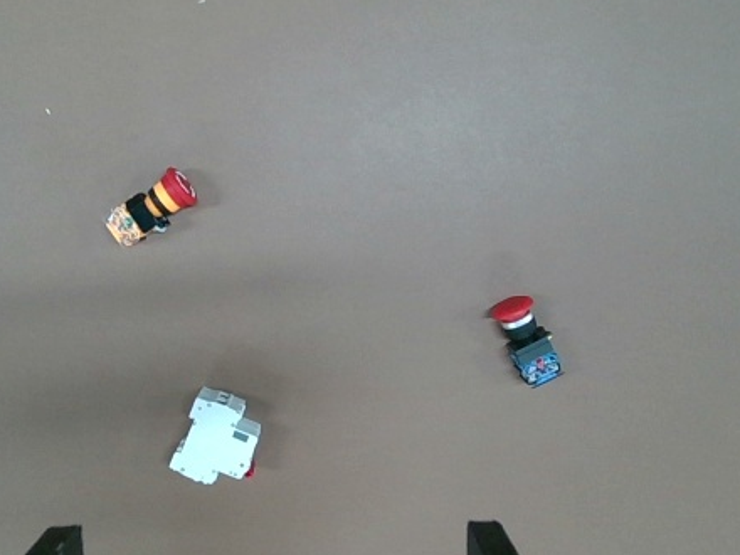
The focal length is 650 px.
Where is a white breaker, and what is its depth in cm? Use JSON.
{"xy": [219, 443], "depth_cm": 58.6}
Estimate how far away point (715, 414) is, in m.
0.613
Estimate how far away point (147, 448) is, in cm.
62.4
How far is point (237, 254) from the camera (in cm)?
59.3
